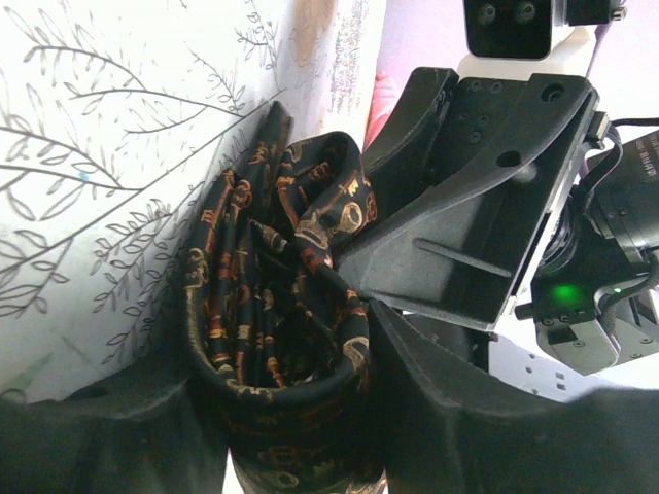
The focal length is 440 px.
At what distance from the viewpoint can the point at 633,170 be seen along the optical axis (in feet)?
0.723

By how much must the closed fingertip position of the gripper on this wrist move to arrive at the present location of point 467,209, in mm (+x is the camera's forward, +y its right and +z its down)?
(15, 58, -34)

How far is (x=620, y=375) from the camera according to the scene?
1.012 ft

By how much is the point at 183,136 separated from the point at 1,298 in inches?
2.14

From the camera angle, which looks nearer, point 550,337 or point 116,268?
point 116,268

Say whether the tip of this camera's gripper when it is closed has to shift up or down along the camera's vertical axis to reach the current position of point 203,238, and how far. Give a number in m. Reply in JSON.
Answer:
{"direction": "up", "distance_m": 0.022}

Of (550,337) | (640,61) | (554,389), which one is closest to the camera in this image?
(550,337)

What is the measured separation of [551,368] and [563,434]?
0.407 metres

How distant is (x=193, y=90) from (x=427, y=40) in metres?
0.548

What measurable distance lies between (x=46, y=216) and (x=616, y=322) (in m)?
0.297

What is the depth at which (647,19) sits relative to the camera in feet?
1.730

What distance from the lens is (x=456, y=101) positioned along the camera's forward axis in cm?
20.2

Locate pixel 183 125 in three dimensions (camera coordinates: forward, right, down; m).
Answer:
(0.099, -0.033, -0.028)

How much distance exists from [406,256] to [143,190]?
88 millimetres

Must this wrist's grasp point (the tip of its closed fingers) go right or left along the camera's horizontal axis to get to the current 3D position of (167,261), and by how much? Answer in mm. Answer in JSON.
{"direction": "left", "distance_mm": 31}

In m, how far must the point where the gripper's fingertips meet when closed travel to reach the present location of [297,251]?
0.042

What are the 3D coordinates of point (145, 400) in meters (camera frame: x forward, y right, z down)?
(0.067, -0.029, 0.024)

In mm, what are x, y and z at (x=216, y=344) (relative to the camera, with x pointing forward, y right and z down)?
(92, -24, 20)

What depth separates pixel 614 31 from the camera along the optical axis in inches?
21.12

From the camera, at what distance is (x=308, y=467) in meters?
0.088

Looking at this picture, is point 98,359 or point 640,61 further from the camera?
point 640,61

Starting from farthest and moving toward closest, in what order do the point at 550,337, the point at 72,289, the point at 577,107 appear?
the point at 550,337 → the point at 577,107 → the point at 72,289

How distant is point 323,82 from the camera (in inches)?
9.71

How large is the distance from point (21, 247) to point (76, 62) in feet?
0.093

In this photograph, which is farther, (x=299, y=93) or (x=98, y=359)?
(x=299, y=93)

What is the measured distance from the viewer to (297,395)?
0.078 meters

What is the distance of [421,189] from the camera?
200 millimetres
